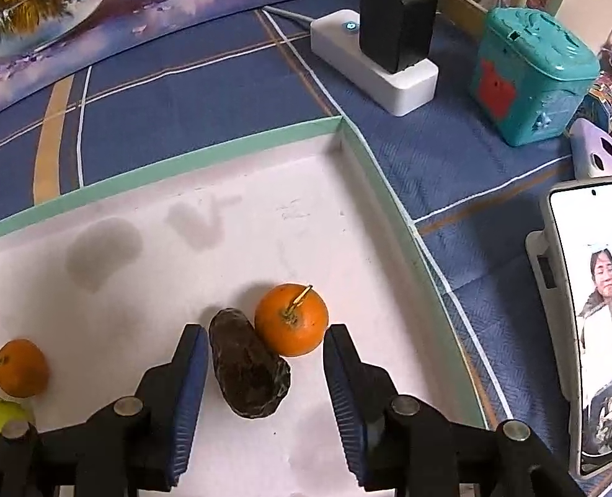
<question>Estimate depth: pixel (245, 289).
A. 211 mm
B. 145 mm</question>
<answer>A.</answer>
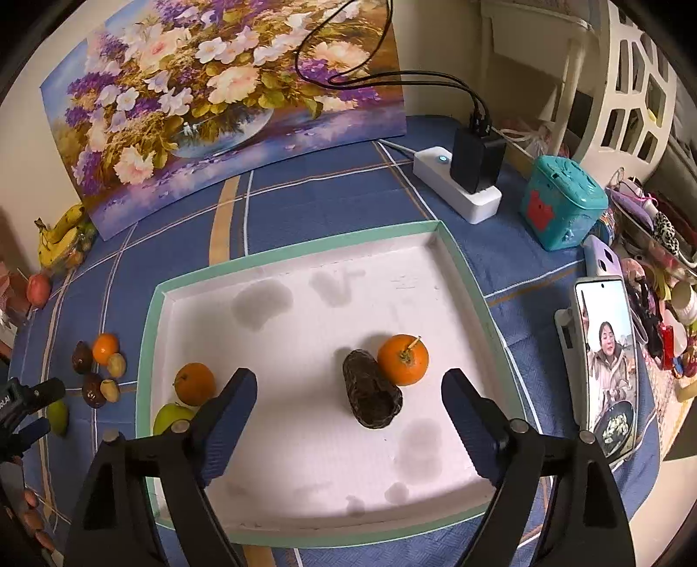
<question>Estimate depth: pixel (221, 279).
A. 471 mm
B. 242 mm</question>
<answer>B.</answer>
